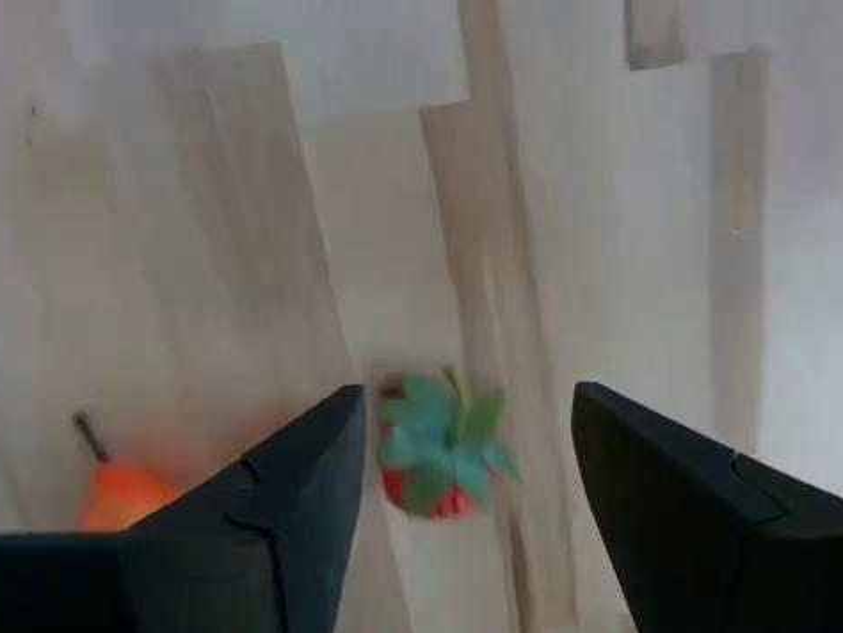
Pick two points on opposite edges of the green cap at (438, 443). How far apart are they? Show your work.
Physical size ≈ 3.3 cm
Edges: (380, 453), (494, 434)
Size in pixels = √((494 − 380)² + (453 − 434)²) = 116 px
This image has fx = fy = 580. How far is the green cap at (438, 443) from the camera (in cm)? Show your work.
Depth = focal length × physical size / size in pixels = 580 × 3.3 / 116 = 16.5 cm
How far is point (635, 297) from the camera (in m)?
0.18
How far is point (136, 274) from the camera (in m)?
0.14
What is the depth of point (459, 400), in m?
0.17
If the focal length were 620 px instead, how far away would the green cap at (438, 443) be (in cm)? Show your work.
Depth = focal length × physical size / size in pixels = 620 × 3.3 / 116 = 17.6 cm
